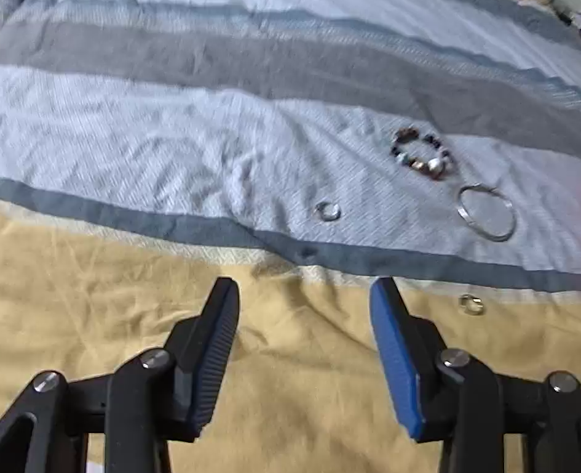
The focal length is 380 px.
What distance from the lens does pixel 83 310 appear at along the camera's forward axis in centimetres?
23.3

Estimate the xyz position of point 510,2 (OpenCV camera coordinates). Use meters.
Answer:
(0.715, -0.732, 0.895)

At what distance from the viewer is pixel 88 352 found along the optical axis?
218 millimetres

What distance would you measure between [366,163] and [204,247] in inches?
6.65

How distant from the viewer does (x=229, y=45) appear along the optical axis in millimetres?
454

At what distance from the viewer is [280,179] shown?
319 millimetres

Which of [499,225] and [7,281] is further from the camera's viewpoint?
[499,225]

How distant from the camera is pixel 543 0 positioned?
1004mm

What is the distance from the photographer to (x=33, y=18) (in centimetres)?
46.6

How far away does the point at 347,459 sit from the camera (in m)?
0.20

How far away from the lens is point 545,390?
6.5 centimetres

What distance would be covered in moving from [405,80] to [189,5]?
1.244ft

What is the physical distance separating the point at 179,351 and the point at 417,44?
594mm

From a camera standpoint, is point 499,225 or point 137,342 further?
point 499,225

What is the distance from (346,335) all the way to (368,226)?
3.79 inches

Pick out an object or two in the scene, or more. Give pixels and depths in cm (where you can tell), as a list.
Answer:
- beaded bracelet (421,153)
- silver bangle (486,204)
- small silver ring (329,210)
- small gold ring (472,304)
- bed (187,69): 41.0 cm

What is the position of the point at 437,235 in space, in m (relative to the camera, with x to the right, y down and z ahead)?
(0.124, 0.001, 0.304)

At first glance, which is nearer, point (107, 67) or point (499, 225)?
point (499, 225)
